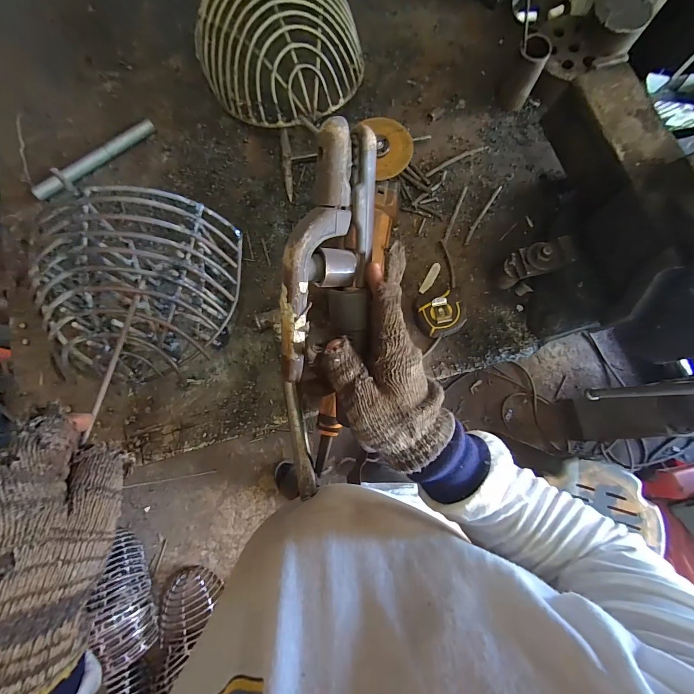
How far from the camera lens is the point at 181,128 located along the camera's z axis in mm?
527

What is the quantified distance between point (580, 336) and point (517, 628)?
1.433 meters

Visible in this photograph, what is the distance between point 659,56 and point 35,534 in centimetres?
163.1

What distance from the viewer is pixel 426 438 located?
27.3 cm

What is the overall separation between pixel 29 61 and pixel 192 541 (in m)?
1.356

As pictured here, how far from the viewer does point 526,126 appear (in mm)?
515

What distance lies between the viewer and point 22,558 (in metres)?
0.192

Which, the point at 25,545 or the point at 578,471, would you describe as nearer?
the point at 25,545

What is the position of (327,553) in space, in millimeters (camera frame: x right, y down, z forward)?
(-16, 177, 293)

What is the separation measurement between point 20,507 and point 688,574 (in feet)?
5.413

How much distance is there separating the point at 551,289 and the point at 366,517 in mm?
349

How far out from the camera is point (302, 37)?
43.6 cm

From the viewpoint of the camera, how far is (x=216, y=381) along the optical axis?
449 millimetres

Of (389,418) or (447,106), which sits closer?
(389,418)

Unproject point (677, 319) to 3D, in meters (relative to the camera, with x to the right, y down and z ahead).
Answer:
(0.336, -0.028, 0.346)

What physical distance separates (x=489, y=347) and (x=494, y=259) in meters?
0.131

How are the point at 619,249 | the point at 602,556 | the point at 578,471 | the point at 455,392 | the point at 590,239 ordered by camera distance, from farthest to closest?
the point at 455,392 > the point at 578,471 > the point at 590,239 > the point at 619,249 > the point at 602,556

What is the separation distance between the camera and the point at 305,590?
26.2 cm

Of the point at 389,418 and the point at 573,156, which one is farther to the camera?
the point at 573,156

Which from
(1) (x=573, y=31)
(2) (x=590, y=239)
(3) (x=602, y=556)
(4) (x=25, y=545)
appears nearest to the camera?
(4) (x=25, y=545)

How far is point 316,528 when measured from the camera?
1.063ft

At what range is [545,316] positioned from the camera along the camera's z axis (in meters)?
0.434

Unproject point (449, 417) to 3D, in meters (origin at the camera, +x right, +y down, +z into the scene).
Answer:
(0.089, 0.061, 0.296)
